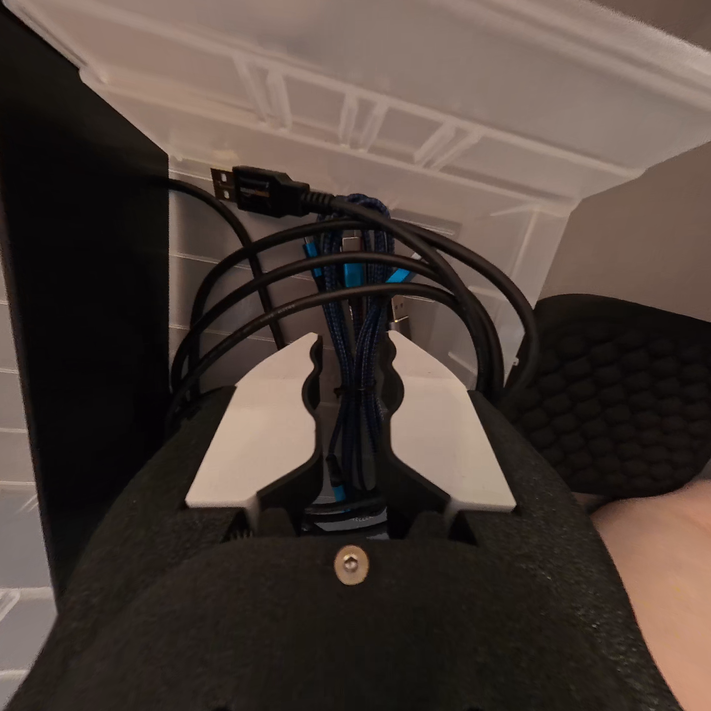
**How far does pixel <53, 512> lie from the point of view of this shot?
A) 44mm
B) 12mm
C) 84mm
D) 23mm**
C) 84mm

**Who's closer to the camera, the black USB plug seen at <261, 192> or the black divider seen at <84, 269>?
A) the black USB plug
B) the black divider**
B) the black divider

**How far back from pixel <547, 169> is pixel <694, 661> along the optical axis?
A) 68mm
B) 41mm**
A) 68mm

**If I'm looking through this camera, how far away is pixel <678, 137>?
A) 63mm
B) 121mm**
A) 63mm

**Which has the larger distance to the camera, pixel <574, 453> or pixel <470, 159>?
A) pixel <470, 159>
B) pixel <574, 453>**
B) pixel <574, 453>

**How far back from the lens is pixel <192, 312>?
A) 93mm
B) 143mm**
B) 143mm

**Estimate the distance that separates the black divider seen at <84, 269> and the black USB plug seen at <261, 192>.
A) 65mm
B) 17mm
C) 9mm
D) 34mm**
A) 65mm

